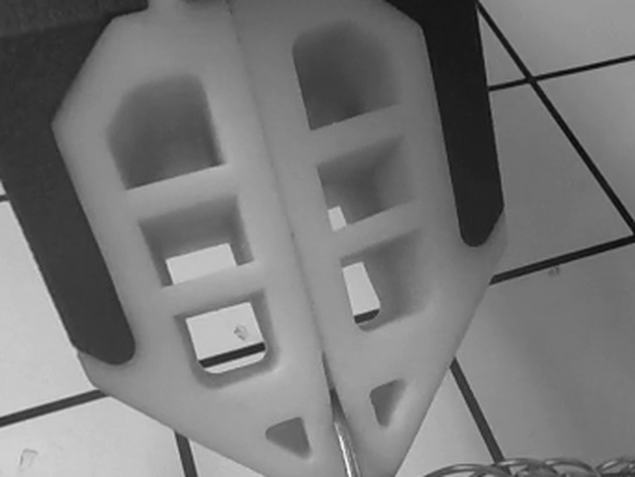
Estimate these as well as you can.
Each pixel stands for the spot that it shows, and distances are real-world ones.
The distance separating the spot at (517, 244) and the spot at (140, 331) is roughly 241 millimeters.
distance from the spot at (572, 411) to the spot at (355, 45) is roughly 211 millimeters
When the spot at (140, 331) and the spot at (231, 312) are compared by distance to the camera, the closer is the spot at (140, 331).
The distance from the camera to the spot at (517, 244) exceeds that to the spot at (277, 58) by 221 millimeters.
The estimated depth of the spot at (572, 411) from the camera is 256 millimeters.
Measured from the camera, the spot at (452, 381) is 263 millimeters away.
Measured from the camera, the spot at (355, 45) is 84 millimeters away.
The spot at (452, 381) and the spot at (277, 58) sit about 204 millimeters from each other.
